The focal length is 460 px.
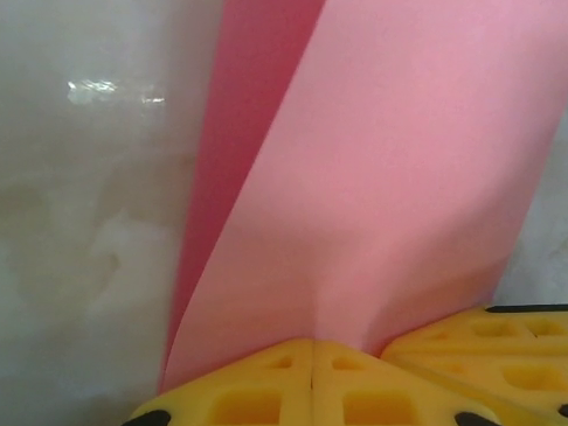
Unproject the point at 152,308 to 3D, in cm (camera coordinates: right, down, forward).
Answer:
(-2.1, 1.5, 7.4)

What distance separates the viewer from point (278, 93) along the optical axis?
75 millimetres

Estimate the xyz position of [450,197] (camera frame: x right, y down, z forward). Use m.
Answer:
(0.039, -0.004, 0.106)

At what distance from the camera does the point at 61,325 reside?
0.220ft

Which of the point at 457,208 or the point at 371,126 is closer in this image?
the point at 371,126

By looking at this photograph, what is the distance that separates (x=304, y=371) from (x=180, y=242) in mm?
29

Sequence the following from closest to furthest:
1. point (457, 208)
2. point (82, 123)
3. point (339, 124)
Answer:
point (82, 123), point (339, 124), point (457, 208)

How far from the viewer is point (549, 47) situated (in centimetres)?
11.3

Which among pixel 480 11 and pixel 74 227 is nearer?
pixel 74 227

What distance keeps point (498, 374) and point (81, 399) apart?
69 mm

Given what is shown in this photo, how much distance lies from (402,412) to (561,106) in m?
0.101

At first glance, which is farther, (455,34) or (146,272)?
(455,34)

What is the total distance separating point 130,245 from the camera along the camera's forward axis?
0.069 metres

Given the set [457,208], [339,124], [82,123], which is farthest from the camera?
[457,208]

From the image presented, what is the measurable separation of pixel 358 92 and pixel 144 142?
0.040 m

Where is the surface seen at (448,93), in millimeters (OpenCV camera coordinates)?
(36, -26, 97)

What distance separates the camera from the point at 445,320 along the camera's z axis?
11.2 cm

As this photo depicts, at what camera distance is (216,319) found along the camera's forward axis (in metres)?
0.080

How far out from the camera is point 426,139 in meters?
0.096

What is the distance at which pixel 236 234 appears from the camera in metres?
0.078

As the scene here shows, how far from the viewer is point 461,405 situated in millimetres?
66

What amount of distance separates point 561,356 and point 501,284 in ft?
0.173

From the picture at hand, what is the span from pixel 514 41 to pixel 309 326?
0.267 ft
